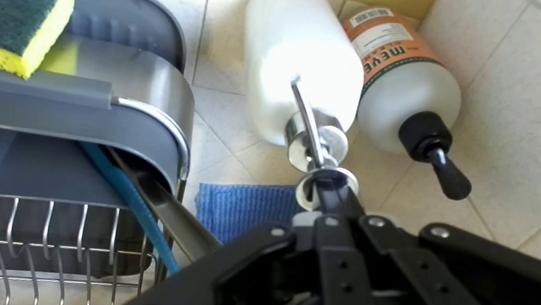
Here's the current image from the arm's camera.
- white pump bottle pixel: (296, 53)
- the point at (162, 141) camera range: 233 mm.
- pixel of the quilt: Not in view.
